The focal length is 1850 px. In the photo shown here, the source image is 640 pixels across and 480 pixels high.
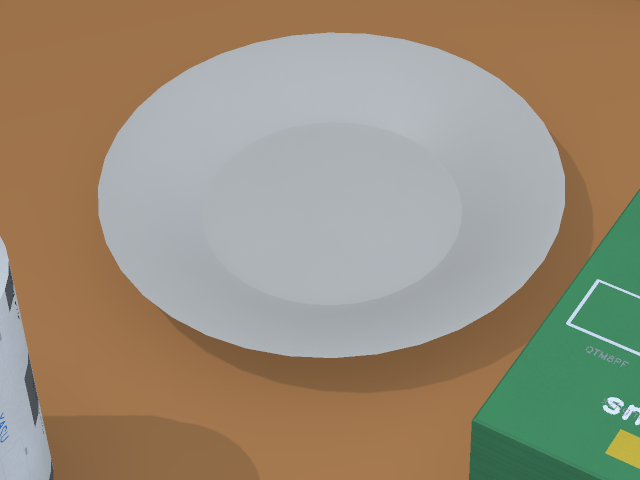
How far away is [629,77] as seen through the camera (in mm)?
753

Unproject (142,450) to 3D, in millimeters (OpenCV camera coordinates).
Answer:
(-60, 71, 626)

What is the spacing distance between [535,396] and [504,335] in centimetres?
10.8

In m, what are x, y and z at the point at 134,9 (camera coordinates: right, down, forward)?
(-0.079, -0.099, 0.793)

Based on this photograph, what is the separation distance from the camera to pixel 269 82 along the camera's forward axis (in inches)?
29.05

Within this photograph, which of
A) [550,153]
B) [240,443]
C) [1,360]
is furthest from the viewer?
[550,153]

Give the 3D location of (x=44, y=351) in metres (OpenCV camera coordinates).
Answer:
(-0.098, 0.040, 0.659)

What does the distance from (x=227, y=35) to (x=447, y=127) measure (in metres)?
0.11

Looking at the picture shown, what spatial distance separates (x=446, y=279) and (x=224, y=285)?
8.0cm

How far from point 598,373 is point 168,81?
271 mm

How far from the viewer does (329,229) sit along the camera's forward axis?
27.22 inches

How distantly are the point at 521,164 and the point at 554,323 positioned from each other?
139 mm

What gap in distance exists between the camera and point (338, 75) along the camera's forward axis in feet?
2.43

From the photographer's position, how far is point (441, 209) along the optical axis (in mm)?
697

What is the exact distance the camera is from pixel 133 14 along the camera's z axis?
791mm

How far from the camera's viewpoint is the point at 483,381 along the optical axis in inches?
25.32

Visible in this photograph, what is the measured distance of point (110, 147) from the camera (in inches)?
27.74

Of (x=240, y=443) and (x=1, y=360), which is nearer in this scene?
(x=1, y=360)

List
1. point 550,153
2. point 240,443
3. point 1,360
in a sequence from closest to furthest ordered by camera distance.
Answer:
point 1,360 → point 240,443 → point 550,153

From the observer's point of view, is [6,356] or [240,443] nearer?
[6,356]

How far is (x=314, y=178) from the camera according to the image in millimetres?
711

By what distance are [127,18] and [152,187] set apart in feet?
0.39

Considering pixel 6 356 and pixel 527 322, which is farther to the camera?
pixel 527 322
